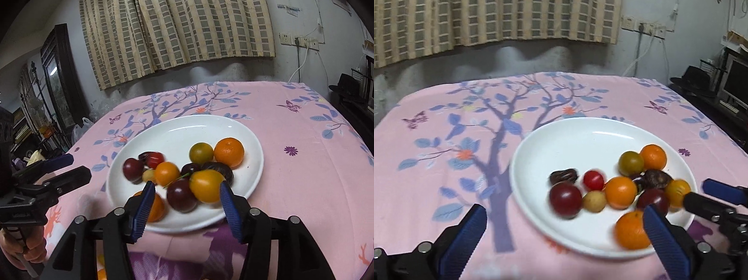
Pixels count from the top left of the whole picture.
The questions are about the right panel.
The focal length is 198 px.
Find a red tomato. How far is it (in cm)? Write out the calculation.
Location: (593, 180)
Opposite edges: (582, 180), (604, 180)
Span in the image = 604 - 582 = 22 px
Real span: about 2.7 cm
Depth = focal length * real span / span in the image = 198 * 2.7 / 22 = 24.3 cm
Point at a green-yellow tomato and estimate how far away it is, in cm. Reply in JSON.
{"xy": [630, 162], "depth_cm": 25.6}
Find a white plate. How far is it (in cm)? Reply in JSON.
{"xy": [554, 147], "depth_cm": 30.6}
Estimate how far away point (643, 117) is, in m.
0.437
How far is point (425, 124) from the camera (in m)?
0.338
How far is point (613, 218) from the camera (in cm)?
21.8
